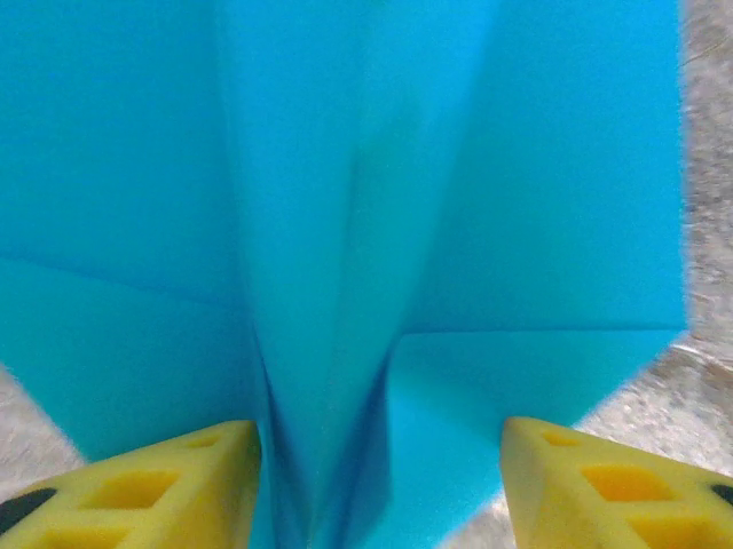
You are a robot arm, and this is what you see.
point [120, 412] camera range:
89 millimetres
the paper plane located at [515, 206] depth estimate:
95 millimetres
point [495, 288] depth from viewpoint:
99 millimetres
nearest to cam (point [660, 419]|point [517, 525]):
Point [517, 525]
point [409, 329] observed depth:
99 millimetres
point [686, 440] distance from viewpoint:
113 millimetres
point [441, 456] depth from viewpoint:
100 millimetres
